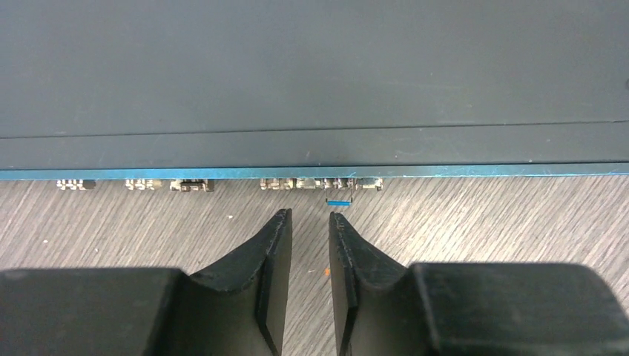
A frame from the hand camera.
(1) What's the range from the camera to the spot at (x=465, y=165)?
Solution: That's 129 mm.
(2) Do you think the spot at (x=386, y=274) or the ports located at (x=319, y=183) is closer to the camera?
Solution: It's the spot at (x=386, y=274).
